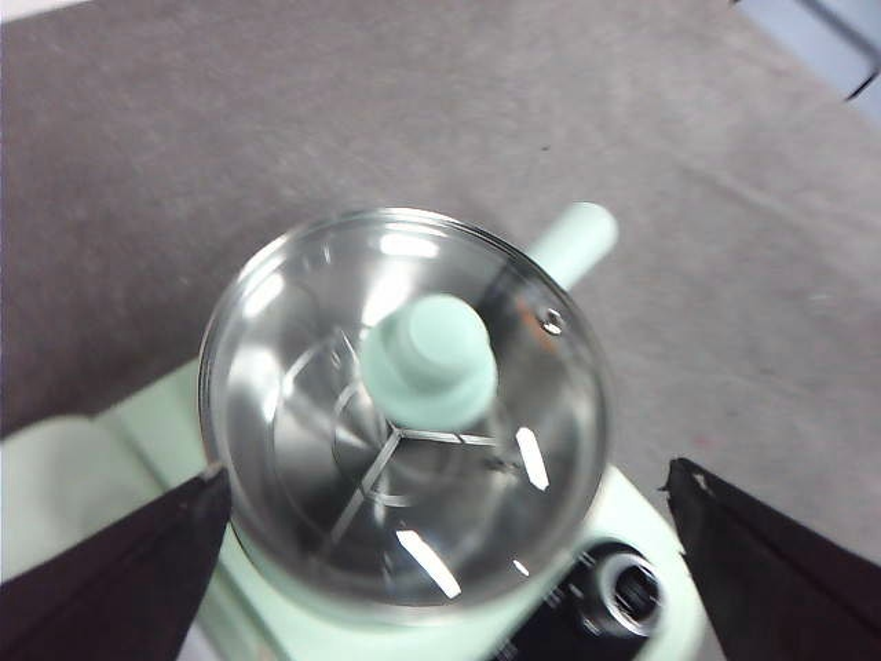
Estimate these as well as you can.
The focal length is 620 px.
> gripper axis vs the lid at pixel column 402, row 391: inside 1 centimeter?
no
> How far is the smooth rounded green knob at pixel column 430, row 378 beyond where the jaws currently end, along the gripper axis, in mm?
The smooth rounded green knob at pixel column 430, row 378 lies ahead of the gripper tips, along the gripper axis, by 79 millimeters.
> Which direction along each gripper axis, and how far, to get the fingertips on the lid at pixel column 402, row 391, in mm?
In the end effector's own frame, reaching the lid at pixel column 402, row 391 takes a move of 17 millimeters to the left, 21 millimeters down and 84 millimeters forward.
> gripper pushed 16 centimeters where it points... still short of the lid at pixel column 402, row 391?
no
